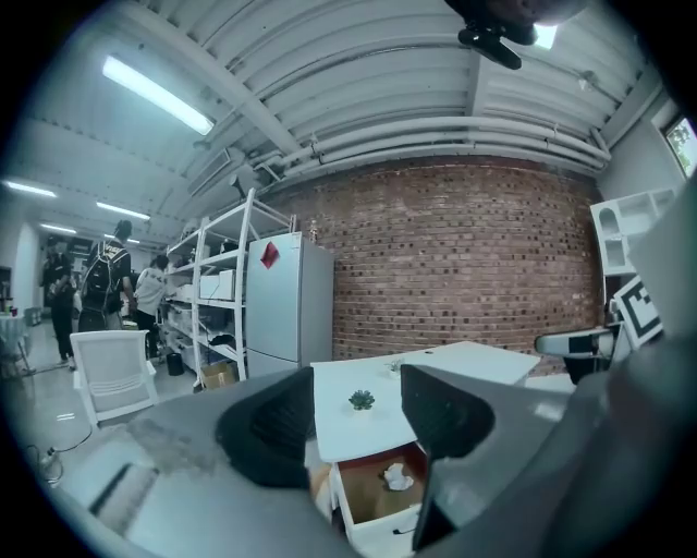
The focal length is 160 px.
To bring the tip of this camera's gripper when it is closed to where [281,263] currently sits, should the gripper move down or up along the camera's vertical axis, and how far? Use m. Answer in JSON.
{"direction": "up", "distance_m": 0.172}

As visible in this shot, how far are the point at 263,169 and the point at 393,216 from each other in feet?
5.194

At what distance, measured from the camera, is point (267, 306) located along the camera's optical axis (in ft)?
3.369

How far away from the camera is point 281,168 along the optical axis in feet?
5.104

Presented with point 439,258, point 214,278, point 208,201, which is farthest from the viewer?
point 208,201

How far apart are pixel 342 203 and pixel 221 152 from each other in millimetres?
1528

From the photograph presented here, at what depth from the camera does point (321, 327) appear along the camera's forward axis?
124.3 cm

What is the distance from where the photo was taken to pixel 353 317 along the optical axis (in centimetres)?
143.5

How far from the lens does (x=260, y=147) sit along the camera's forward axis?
150.8 cm

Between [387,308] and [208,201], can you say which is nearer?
[387,308]

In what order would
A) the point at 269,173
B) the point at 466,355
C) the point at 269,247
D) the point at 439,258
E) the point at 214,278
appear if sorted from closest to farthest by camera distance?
the point at 466,355 < the point at 269,247 < the point at 439,258 < the point at 214,278 < the point at 269,173

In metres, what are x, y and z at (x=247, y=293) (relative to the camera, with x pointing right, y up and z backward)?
(-0.772, -0.092, -1.101)

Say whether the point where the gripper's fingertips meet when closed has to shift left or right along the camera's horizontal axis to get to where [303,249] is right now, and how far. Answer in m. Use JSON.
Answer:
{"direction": "left", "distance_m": 0.318}

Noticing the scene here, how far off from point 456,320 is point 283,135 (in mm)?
2369

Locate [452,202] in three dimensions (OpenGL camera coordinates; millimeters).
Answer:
(869, 684, -1203)

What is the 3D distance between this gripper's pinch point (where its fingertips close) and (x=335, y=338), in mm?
1453

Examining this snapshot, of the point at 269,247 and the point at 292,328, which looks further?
the point at 269,247

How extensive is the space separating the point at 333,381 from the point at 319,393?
0.104m

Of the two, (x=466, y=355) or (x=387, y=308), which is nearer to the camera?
(x=466, y=355)

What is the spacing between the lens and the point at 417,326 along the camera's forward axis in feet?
4.091

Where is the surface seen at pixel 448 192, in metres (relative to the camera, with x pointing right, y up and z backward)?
(0.849, 0.786, -1.219)

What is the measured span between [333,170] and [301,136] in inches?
21.84

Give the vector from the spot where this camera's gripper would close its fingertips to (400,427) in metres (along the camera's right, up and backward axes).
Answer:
(0.125, -0.347, -0.240)

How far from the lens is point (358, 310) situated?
142.4 cm

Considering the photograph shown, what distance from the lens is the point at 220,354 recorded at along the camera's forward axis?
5.064 feet

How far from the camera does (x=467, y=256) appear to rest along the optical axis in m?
1.145

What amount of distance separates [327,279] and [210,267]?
1.524 metres
